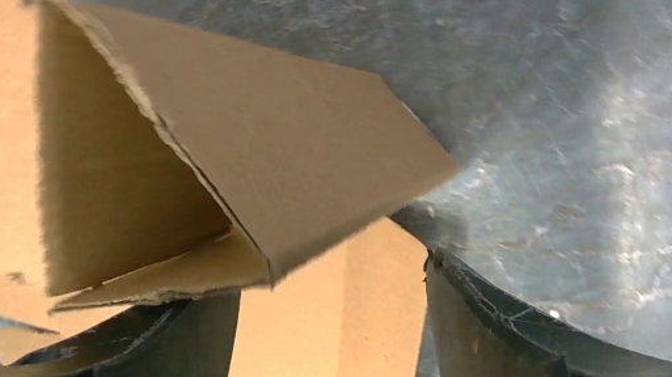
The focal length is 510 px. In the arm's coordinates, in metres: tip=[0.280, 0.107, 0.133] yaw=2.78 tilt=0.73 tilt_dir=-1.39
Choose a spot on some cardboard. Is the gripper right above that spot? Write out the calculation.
Cardboard: pixel (121, 159)
Where the gripper would land: (436, 175)
Error right in the image ≈ -0.026 m
Error up in the image ≈ 0.036 m
Image right, in the arm's axes = (cos(yaw), sin(yaw)) = (cos(2.78), sin(2.78)) = (-0.935, 0.354)
Image up, in the arm's axes = (-sin(yaw), cos(yaw)) = (-0.354, -0.935)
Move = error right × image right + error up × image up = -0.026 × (-0.935, 0.354) + 0.036 × (-0.354, -0.935) = (0.012, -0.043) m
Target = tip + move = (0.280, 0.107) + (0.012, -0.043) = (0.292, 0.064) m
Length of the move = √(0.012² + (-0.043)²) = 0.045 m
Lined up (within 0.02 m)? 0.045 ≥ 0.02, so no
